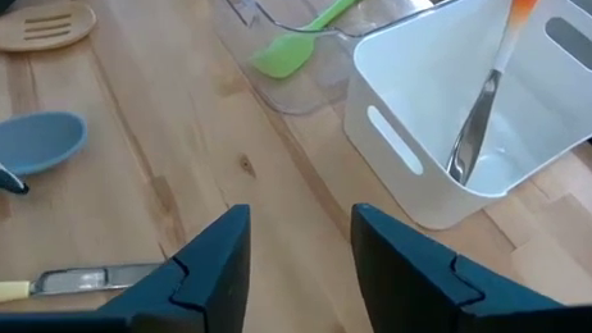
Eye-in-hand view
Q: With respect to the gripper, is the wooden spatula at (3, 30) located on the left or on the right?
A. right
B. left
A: B
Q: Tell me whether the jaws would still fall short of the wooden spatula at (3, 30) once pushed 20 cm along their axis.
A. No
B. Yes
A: B
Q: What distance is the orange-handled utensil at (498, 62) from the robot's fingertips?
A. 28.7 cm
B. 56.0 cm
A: A
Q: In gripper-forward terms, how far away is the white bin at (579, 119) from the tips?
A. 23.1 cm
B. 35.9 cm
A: A
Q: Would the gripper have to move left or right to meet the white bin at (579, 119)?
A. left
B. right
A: B
